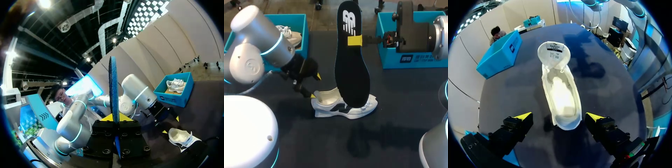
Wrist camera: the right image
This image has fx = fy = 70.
(1) Which one is farther, camera-wise: the tongue @ column 554, row 53 or the spot at pixel column 546, row 127? Answer in a sentence.
Solution: The spot at pixel column 546, row 127 is more distant.
(2) Which one is farther, camera-wise: the spot at pixel column 535, row 50 or the spot at pixel column 537, row 26? Answer in a sentence.
Solution: The spot at pixel column 537, row 26 is more distant.
(3) Which one is farther, camera-wise: the spot at pixel column 585, row 47 or the spot at pixel column 545, row 29? Answer in a sentence.
Solution: The spot at pixel column 545, row 29 is more distant.
(4) Guess how far the spot at pixel column 615, row 101 is from the lens. Tell me briefly.
Solution: Approximately 22.6 centimetres.
(5) Is the spot at pixel column 526, row 107 in excess of 10 centimetres from the lens?
Solution: yes
(6) How far would I have to move to get from the tongue @ column 554, row 53 to the spot at pixel column 535, row 50 in a straight line? Answer in a sentence.
Solution: That's roughly 33.6 centimetres.
